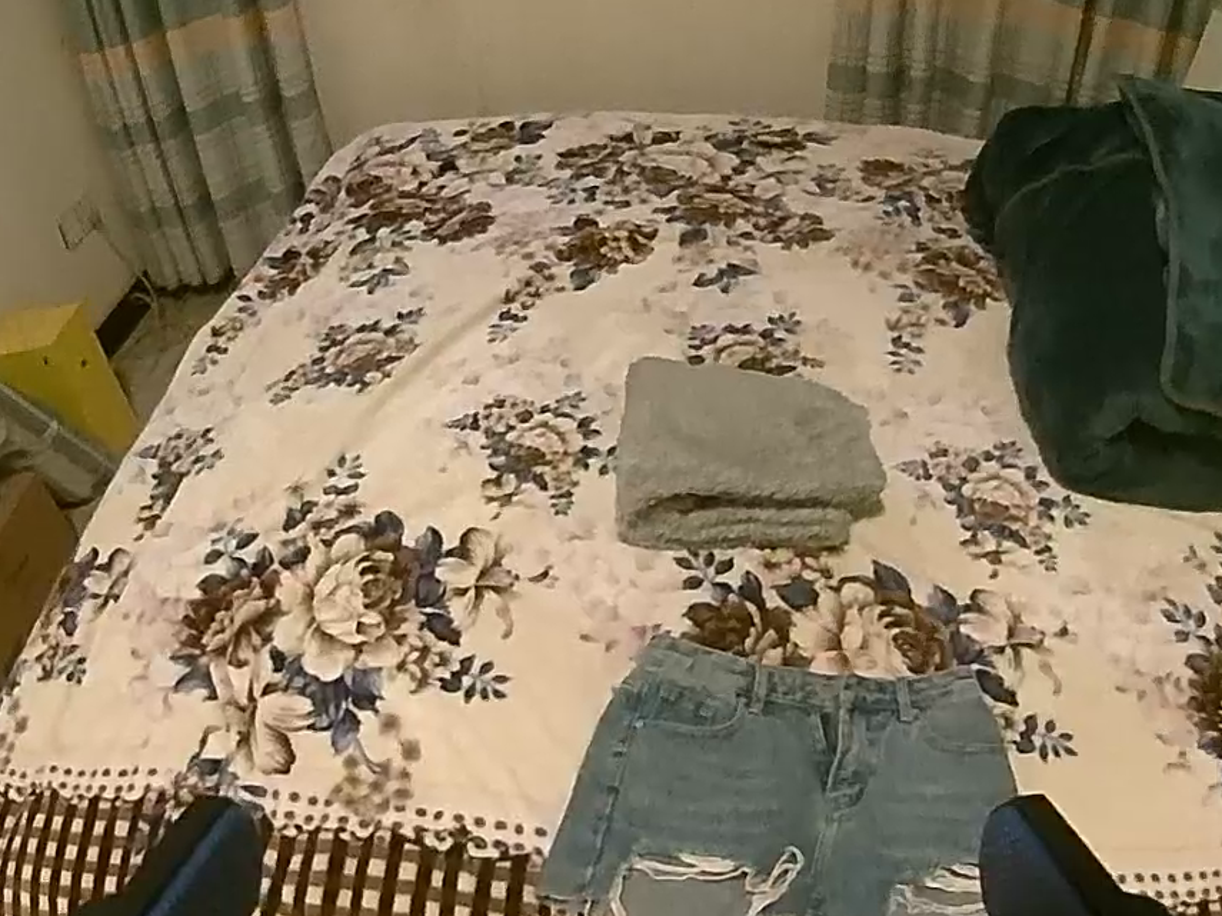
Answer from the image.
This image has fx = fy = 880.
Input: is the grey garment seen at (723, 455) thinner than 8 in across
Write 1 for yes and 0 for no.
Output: 0
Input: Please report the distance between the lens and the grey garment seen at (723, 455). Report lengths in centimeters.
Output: 105.1
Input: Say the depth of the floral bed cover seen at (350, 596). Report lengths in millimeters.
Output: 1032
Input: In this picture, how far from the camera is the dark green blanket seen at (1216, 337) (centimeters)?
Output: 90.4
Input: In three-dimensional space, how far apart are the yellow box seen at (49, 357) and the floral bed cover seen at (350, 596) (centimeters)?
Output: 129.3
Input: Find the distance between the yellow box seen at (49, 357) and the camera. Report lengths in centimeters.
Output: 169.7
